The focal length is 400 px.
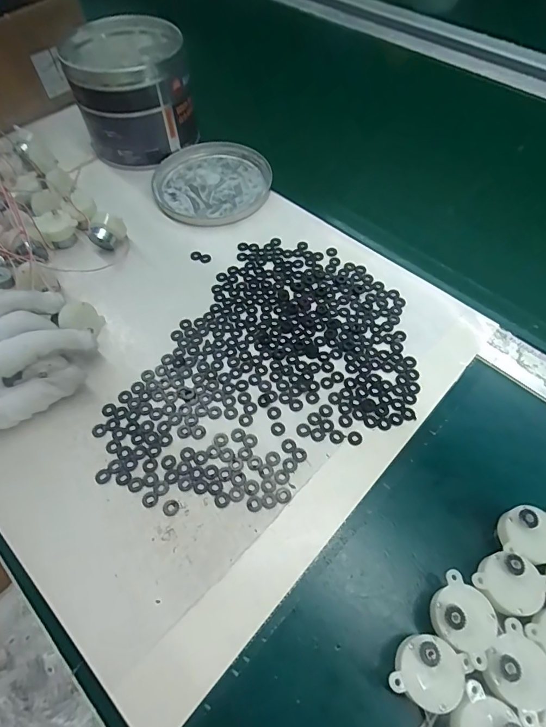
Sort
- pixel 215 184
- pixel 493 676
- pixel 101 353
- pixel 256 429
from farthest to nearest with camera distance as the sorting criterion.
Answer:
1. pixel 215 184
2. pixel 101 353
3. pixel 256 429
4. pixel 493 676

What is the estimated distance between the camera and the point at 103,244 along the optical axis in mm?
392

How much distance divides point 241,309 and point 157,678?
0.268m

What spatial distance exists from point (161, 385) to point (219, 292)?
0.106 metres

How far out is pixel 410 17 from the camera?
2.271 ft

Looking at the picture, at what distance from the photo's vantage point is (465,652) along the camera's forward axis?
0.211m

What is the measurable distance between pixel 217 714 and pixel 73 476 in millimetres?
170

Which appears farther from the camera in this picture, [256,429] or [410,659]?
[256,429]

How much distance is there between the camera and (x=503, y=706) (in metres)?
0.199

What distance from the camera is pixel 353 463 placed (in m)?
0.289

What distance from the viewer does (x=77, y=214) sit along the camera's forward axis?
0.392m

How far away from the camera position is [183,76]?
42.1 cm

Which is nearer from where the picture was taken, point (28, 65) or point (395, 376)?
point (395, 376)

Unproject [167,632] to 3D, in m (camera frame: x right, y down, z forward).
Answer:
(-0.062, 0.159, 0.237)

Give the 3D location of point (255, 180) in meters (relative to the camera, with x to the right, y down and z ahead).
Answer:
(-0.020, -0.209, 0.456)

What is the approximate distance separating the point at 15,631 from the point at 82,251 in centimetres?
34.7

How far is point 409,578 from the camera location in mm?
251

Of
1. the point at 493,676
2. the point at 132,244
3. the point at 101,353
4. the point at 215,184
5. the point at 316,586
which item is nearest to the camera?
the point at 493,676

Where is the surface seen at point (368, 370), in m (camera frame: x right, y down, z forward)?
(0.079, 0.006, 0.328)

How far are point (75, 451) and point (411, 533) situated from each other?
9.57 inches

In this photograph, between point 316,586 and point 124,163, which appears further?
point 124,163

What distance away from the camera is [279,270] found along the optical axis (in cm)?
38.6

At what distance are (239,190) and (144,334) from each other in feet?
0.689
